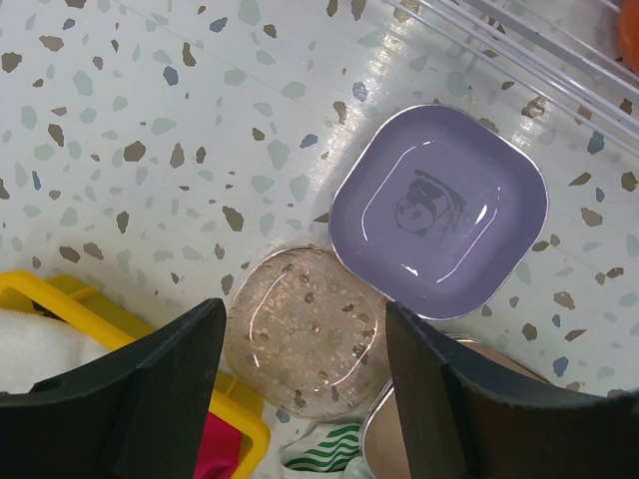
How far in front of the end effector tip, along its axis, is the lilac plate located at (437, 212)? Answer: 0.153 m
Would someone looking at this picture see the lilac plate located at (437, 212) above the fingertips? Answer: yes
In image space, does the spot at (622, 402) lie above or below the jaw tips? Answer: below
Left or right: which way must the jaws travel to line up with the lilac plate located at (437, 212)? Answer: right
